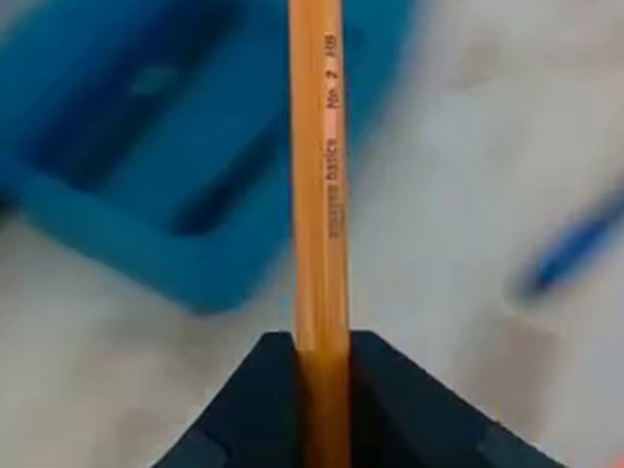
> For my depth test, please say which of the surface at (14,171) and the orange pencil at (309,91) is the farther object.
surface at (14,171)
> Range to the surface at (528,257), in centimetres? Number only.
29
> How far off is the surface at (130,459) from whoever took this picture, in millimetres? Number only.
249
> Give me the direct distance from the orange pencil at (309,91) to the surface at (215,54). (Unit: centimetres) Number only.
27
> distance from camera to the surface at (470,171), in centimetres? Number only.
32
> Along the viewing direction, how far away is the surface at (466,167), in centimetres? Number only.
32
